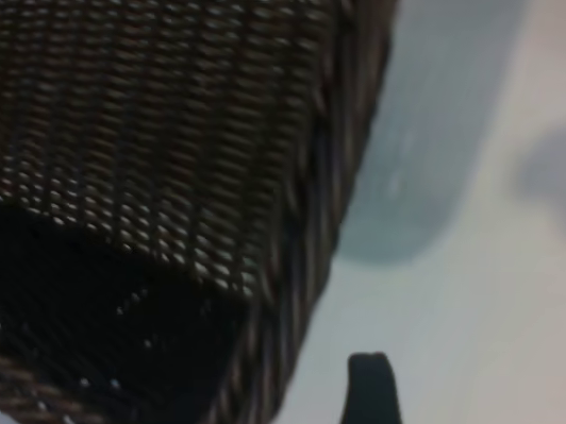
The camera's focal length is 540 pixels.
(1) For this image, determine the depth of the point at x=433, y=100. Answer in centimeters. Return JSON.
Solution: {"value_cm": 34.7}
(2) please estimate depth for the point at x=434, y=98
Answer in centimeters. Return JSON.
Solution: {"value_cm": 34.7}
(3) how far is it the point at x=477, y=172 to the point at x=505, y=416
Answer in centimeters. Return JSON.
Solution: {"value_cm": 13.6}
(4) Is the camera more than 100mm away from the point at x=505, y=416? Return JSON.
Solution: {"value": true}
